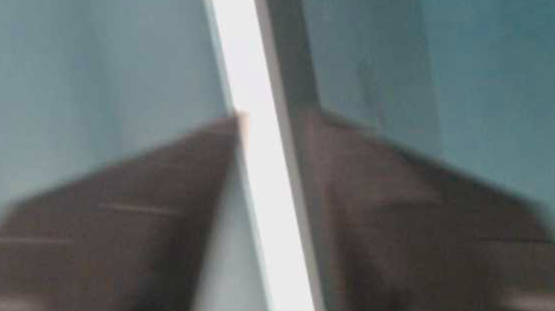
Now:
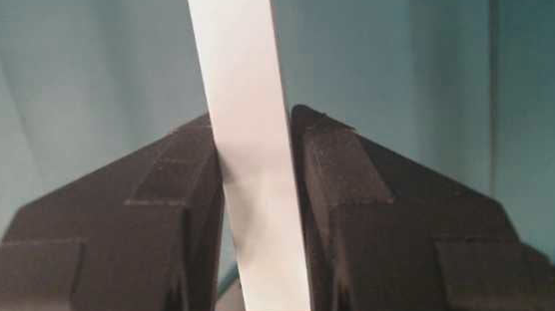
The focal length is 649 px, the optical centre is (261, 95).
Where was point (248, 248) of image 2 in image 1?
moved
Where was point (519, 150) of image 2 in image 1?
out of view
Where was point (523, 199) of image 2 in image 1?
out of view
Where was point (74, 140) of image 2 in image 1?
out of view
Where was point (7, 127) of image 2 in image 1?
out of view
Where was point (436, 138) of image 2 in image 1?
out of view
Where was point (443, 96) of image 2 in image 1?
out of view
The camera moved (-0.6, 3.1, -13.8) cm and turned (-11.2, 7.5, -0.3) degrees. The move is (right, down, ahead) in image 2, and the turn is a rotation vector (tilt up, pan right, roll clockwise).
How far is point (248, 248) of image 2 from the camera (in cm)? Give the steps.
Same point in image 1: it moved, so can't triangulate
Estimated depth ≈ 13.4 cm
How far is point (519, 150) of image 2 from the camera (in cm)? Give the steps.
Same point in image 1: out of view, so can't triangulate
Estimated depth ≈ 44.6 cm
